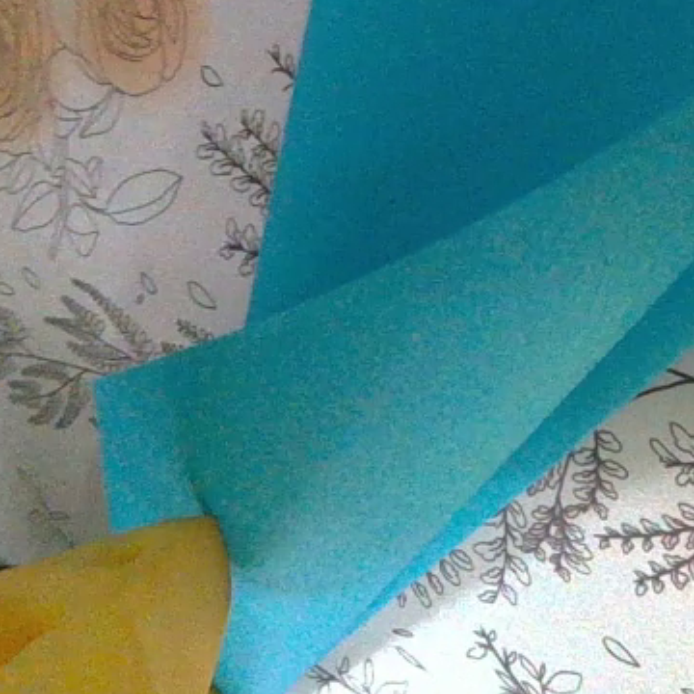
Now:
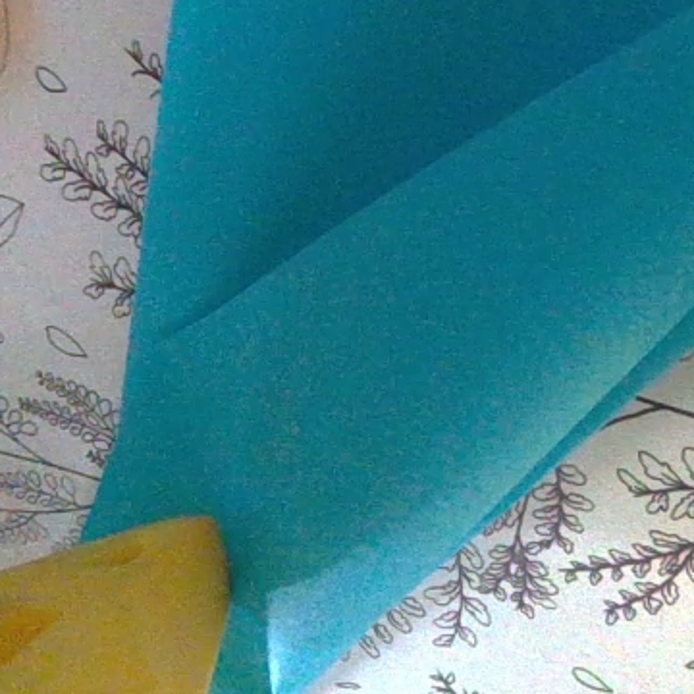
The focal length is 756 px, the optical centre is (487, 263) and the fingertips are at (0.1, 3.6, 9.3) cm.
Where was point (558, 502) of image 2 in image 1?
[595, 467]
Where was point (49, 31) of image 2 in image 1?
[214, 37]
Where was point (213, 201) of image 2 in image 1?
[321, 197]
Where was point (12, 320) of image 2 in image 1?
[164, 275]
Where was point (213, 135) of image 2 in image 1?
[325, 141]
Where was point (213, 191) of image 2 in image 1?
[322, 189]
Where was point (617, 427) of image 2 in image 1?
[650, 397]
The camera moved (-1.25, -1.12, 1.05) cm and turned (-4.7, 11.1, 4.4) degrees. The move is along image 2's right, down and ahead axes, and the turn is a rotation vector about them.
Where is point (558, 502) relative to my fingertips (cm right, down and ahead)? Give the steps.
Same point in image 1: (595, 467)
Lens distortion: small
Without the rotation = (595, 467) rotated by (4.7, -11.1, -4.4) degrees = (460, 397)
Disparity in y = 397 - 502 = -105 px
Pixels from centre = 397 - 263 = 134 px
Depth = (focal length * move down - pixels from centre * move ahead) / disparity = (756 * (-1.12) - 134 * 1.05) / (-105) = (-846.72 - 140.7) / (-105) = -987.42 / (-105) = 9.4 cm
Right of the camera = (x - centre x) * depth / focal length = (558 - 487) * 9.4 / 756 = 0.9 cm
Down from the camera = (y - centre y) * depth / focal length = (502 - 263) * 9.4 / 756 = 3.0 cm
Offset = (right, down, depth) - fingertips = (0.9, 3.0, 9.4) - (0.1, 3.6, 9.3) = (0.8, -0.6, 0.1) cm
Between the fingers? yes
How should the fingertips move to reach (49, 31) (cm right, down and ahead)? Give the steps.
Same point in image 1: (214, 37)
Lens distortion: small
Without the rotation = (214, 37) rotated by (4.7, -11.1, -4.4) degrees = (0, -29)
Disparity in y = -29 - 31 = -60 px
Pixels from centre = -29 - 263 = -292 px
Depth = (focal length * move down - pixels from centre * move ahead) / disparity = (756 * (-1.12) - (-292) * 1.05) / (-60) = (-846.72 - (-306.6)) / (-60) = -540.12 / (-60) = 9.0 cm
Right of the camera = (x - centre x) * depth / focal length = (49 - 487) * 9.0 / 756 = -5.2 cm
Down from the camera = (y - centre y) * depth / focal length = (31 - 263) * 9.0 / 756 = -2.8 cm
Offset = (right, down, depth) - fingertips = (-5.2, -2.8, 9.0) - (0.1, 3.6, 9.3) = (-5.3, -6.4, -0.3) cm
Between the fingers? no
